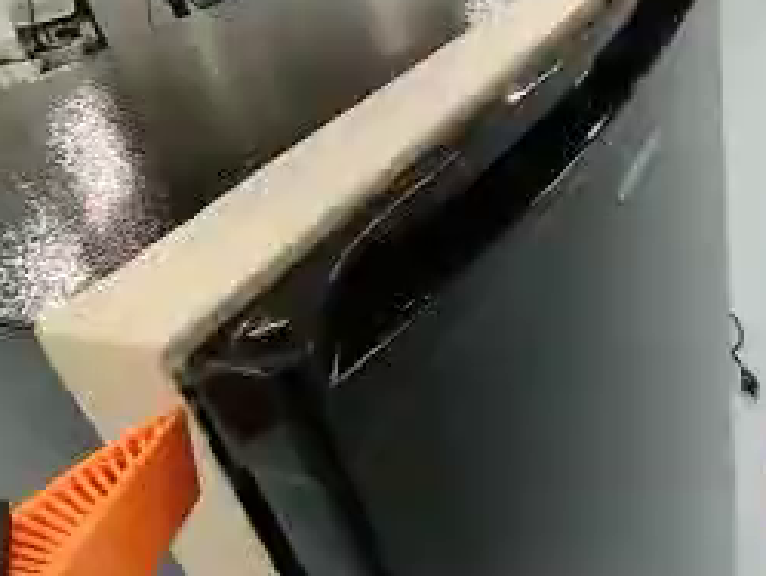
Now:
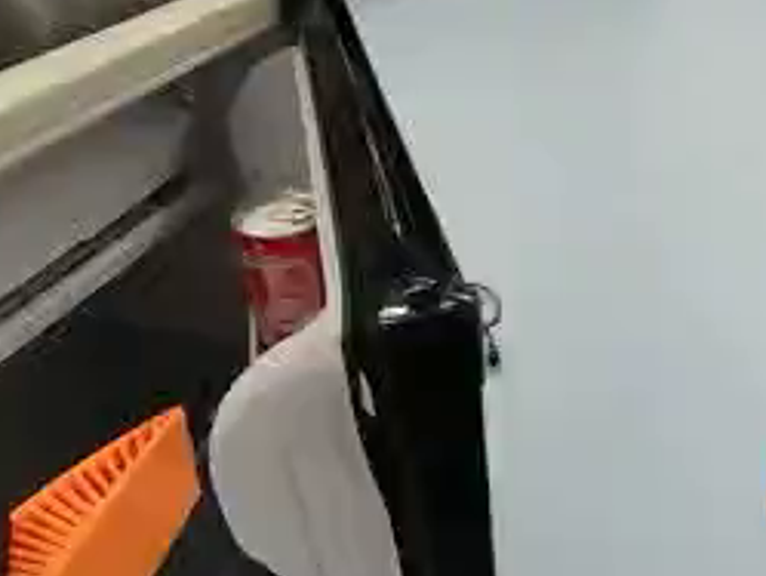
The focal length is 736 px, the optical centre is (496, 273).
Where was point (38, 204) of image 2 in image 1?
hidden
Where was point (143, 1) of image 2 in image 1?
out of view
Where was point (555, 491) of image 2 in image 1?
out of view
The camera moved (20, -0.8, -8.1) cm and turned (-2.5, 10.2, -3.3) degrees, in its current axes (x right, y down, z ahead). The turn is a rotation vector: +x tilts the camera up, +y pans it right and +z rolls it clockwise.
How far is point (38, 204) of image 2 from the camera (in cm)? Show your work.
Match in image 1: hidden, so can't triangulate
Depth ≈ 48.4 cm
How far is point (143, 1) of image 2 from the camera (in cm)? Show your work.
Match in image 1: out of view, so can't triangulate
Depth ≈ 54.4 cm
